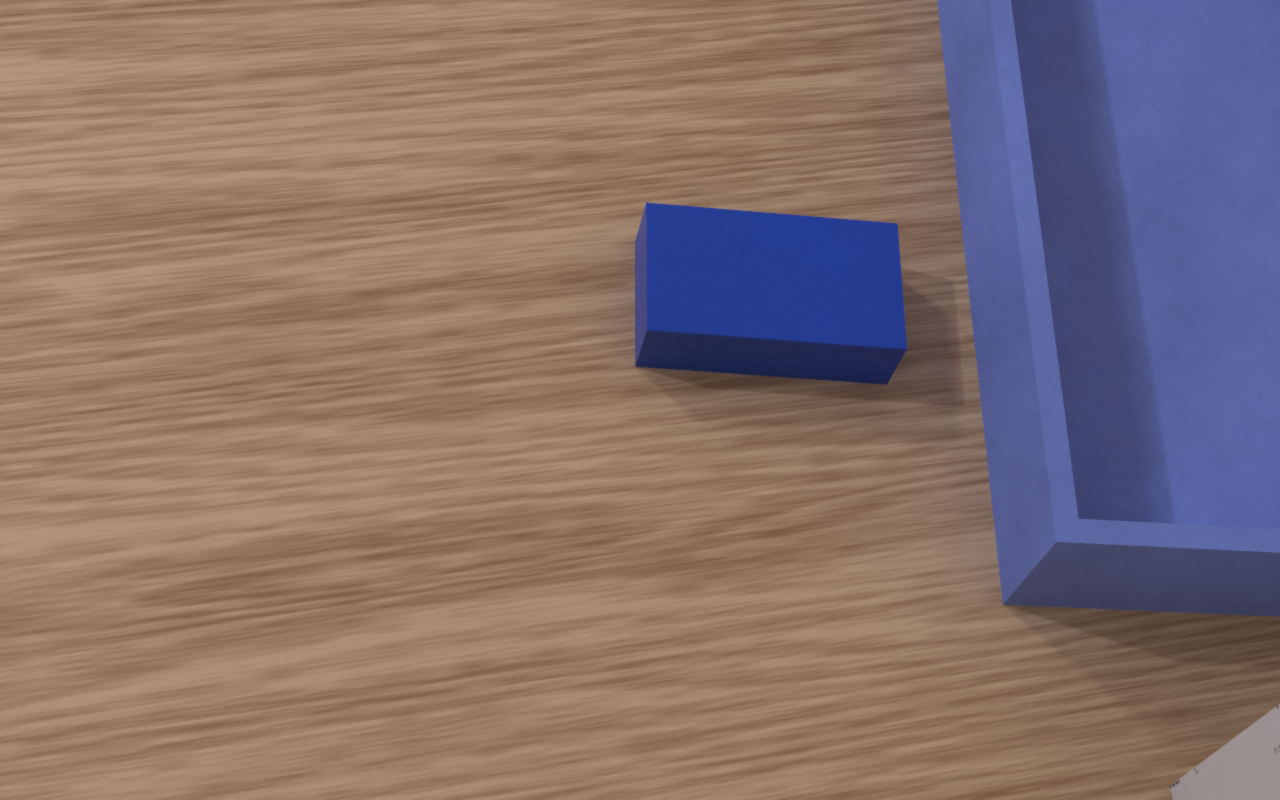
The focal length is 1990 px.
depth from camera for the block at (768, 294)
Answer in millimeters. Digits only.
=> 560
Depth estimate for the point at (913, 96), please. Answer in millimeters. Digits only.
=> 628
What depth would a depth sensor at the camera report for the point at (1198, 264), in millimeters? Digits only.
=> 611
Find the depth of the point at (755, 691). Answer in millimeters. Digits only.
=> 527
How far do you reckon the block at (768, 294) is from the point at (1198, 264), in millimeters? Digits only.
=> 145
